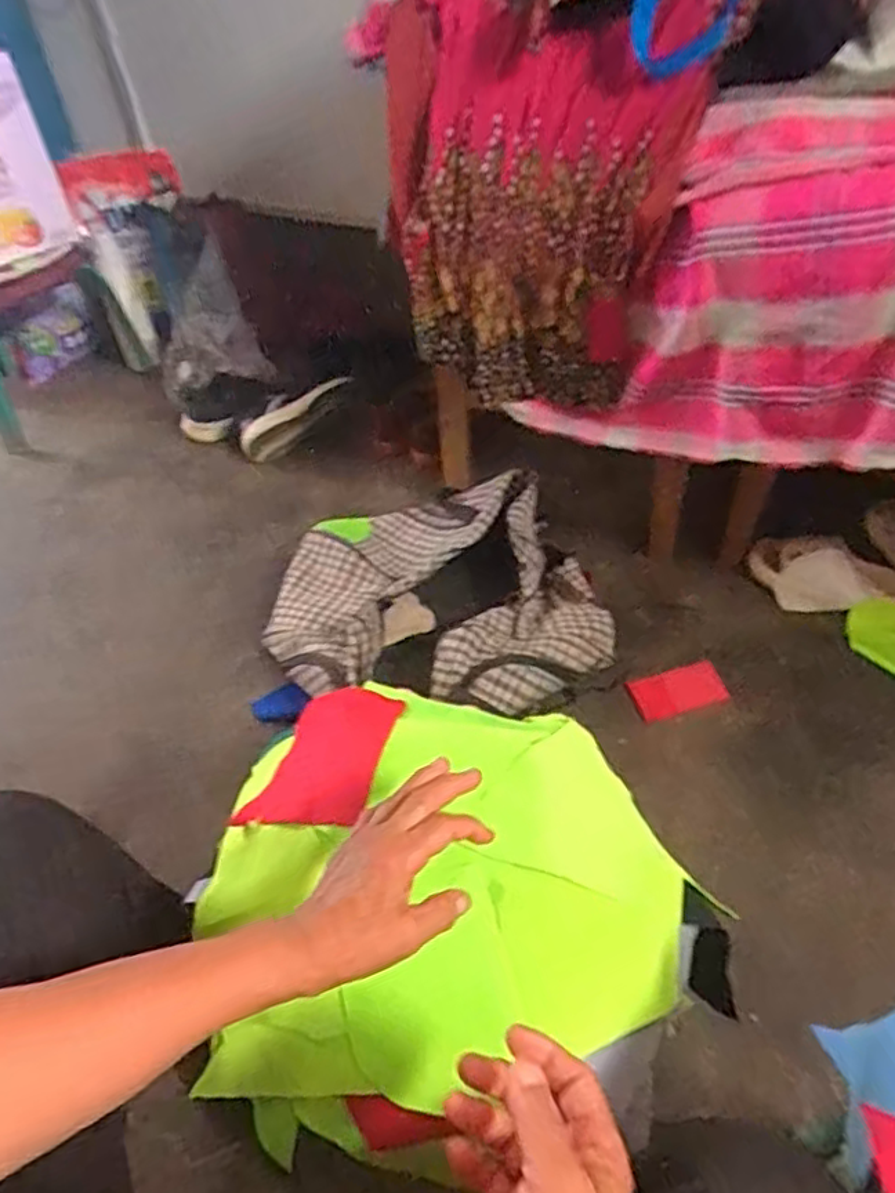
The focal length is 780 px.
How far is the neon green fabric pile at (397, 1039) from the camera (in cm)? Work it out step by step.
Opposite edges: (193, 917), (735, 917)
Actual span ≈ 40.1 cm
Apparent span = 735 - 193 = 542 px
Distance from the camera = focal length * actual span / apparent span = 780 * 40.1 / 542 = 57.7 cm
